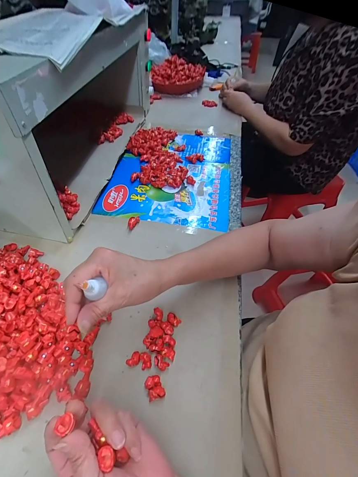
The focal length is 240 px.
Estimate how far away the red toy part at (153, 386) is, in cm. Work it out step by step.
Edge pixels: (150, 375), (158, 399)
True size ≈ 3.1 cm
Size in the image = sqrt((158 - 150)^2 + (399 - 375)^2) = 25 px
Depth = focal length * true size / size in the image = 240 * 3.1 / 25 = 29.8 cm
